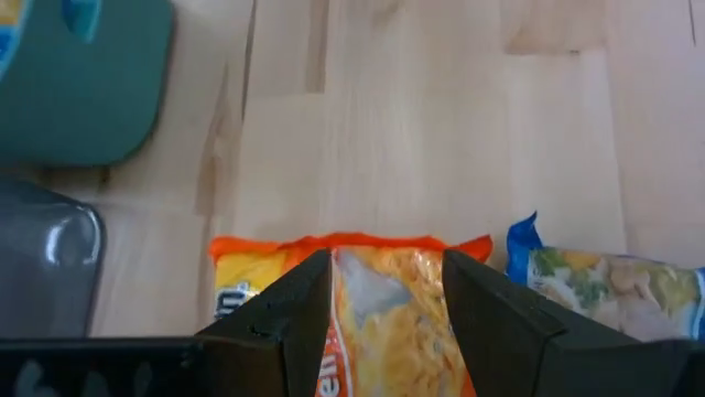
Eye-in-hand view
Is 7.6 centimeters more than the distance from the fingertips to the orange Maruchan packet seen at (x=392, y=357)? Yep.
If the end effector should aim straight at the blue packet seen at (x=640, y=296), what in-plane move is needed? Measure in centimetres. right: 8.2, down: 1.2
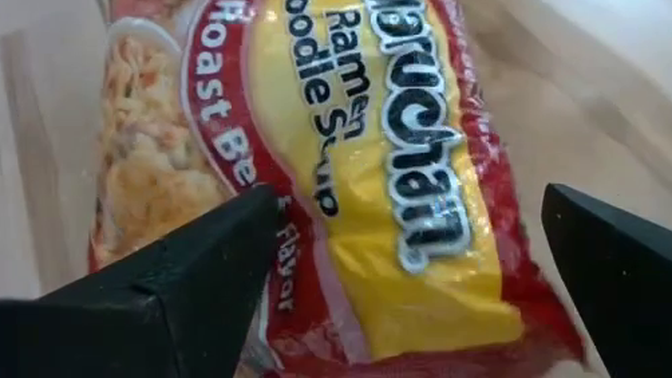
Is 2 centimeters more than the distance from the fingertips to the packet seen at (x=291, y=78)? Nope.
